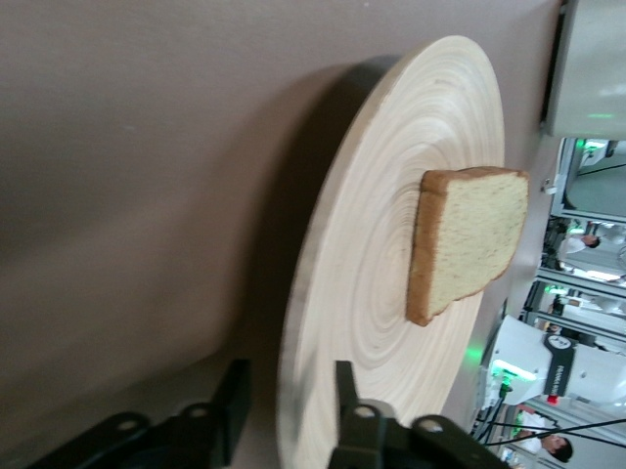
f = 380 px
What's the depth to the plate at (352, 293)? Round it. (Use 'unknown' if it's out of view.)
about 8 inches

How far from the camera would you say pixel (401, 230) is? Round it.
about 10 inches

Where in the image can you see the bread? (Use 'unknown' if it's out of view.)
(468, 239)

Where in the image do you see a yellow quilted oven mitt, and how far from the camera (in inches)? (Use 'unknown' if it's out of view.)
unknown

